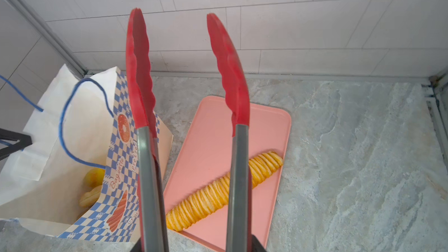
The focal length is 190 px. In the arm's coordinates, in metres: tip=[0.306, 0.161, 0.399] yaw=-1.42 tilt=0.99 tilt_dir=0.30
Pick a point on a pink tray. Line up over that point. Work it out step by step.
Pink tray: at (208, 143)
Spot straight below the gripper: (236, 247)
Error right in the image ≈ -0.060 m
Error up in the image ≈ 0.241 m
Image right, in the arm's axes = (cos(yaw), sin(yaw)) = (cos(-1.42), sin(-1.42)) = (0.150, -0.989)
Image up, in the arm's axes = (-sin(yaw), cos(yaw)) = (0.989, 0.150)
Move = error right × image right + error up × image up = -0.060 × (0.150, -0.989) + 0.241 × (0.989, 0.150) = (0.229, 0.095) m
Goal = tip + move = (0.306, 0.161) + (0.229, 0.095) = (0.535, 0.256) m
Distance to move = √(0.229² + 0.095²) = 0.248 m
Lined up before moving (within 0.02 m)? 0.248 ≥ 0.02, so no
